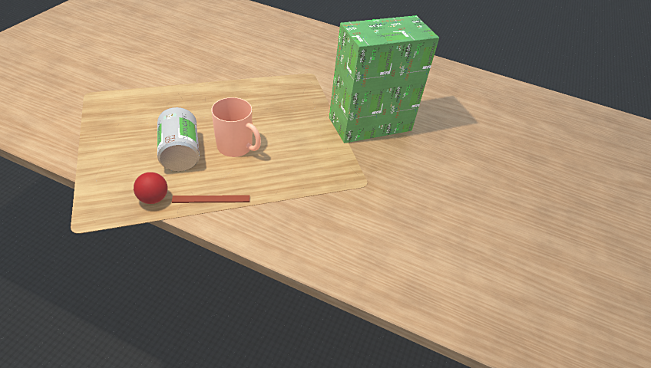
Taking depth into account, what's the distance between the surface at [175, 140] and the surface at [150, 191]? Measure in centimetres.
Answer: 10.6
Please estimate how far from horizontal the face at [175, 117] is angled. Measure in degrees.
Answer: 2
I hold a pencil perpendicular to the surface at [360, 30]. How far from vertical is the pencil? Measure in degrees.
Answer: 0
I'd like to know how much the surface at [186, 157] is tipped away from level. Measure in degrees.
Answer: 90
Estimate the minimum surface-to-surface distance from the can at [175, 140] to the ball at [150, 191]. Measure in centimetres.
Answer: 3.4
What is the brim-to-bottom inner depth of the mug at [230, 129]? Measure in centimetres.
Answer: 8.9
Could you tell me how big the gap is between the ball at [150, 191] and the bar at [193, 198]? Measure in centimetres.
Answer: 1.3
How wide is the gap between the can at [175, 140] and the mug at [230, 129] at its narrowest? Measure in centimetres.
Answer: 3.2
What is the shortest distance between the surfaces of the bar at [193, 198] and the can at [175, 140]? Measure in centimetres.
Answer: 6.1
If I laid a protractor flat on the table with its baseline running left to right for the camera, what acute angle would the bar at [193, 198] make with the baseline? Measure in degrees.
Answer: 5
